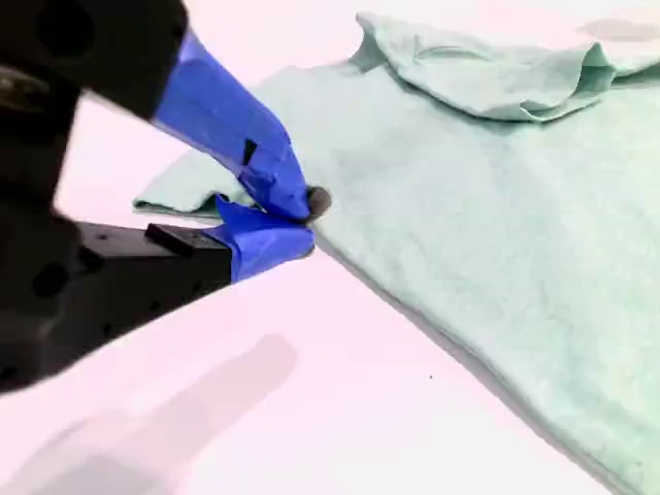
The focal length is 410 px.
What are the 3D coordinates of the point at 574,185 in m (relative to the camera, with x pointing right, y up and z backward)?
(0.091, 0.026, -0.152)

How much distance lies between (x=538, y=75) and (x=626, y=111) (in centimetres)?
4.0

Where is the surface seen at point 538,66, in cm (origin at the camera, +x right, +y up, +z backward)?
(9.5, 8.6, -18.6)

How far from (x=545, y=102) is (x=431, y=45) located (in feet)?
0.246

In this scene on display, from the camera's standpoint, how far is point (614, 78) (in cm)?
18.2

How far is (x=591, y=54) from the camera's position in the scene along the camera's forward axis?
0.172m

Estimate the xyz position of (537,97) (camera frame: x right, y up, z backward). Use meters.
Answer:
(0.089, 0.068, -0.175)

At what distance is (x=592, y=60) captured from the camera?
17.4 centimetres

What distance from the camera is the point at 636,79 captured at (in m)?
0.183

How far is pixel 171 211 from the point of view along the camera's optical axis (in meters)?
0.189

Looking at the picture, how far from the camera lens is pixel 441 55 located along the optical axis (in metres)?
0.213

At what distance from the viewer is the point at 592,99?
17.7 centimetres

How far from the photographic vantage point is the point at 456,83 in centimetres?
19.6

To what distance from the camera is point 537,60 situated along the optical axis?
19.2cm
